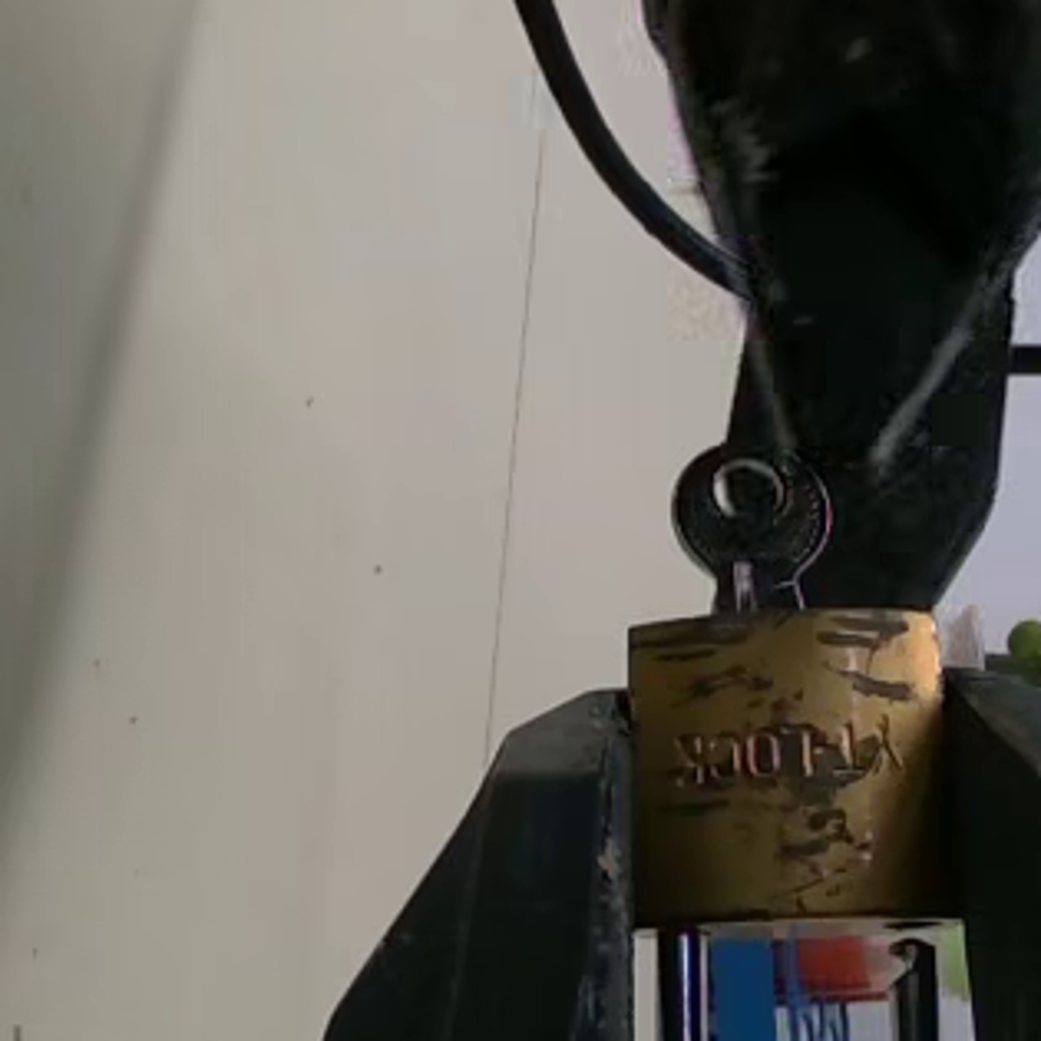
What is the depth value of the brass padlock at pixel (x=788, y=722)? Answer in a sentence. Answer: The camera is separated from the brass padlock at pixel (x=788, y=722) by 3.7 in.
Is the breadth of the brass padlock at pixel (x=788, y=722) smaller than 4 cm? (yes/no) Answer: Yes.
